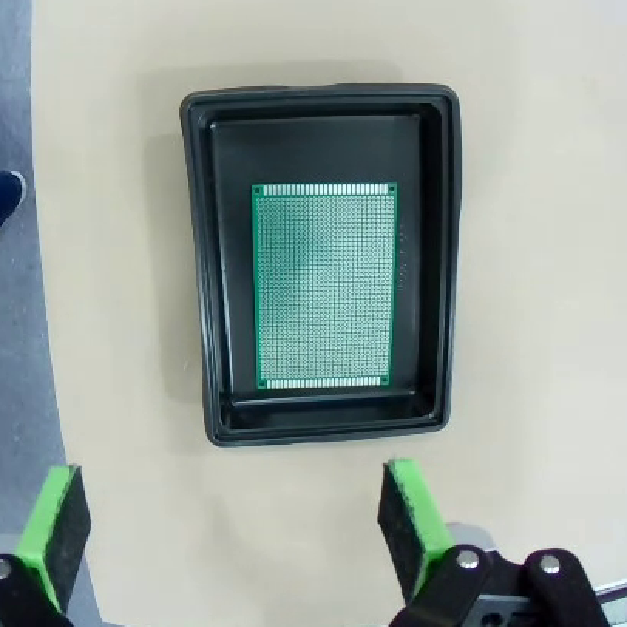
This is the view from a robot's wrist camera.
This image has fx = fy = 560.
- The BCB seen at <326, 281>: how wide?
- Approx. 8.1 cm.
